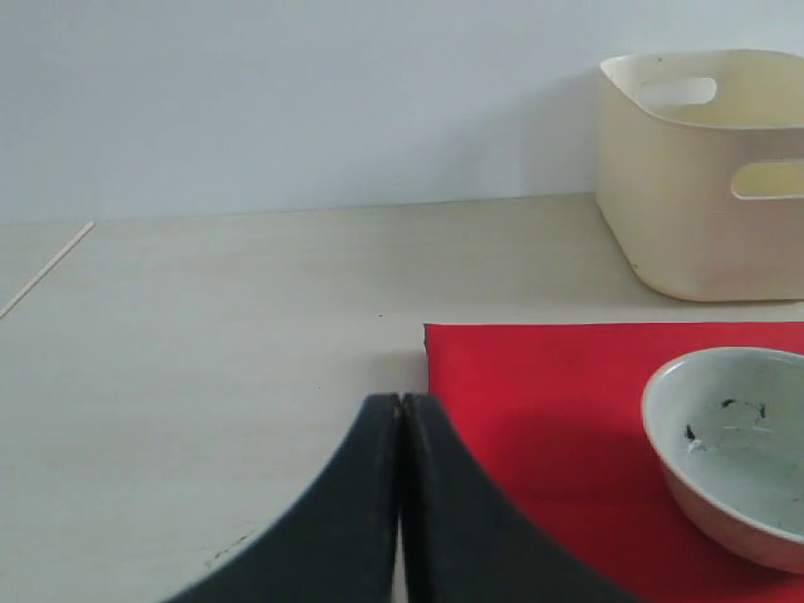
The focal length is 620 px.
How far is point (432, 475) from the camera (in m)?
0.09
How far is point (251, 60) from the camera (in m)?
0.63
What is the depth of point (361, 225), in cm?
66.3
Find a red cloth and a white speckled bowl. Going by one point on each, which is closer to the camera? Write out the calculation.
Red cloth: at (540, 398), depth: about 39.5 cm
White speckled bowl: at (721, 407), depth: about 33.9 cm
Depths: 33.9 < 39.5
Closer to the camera: white speckled bowl
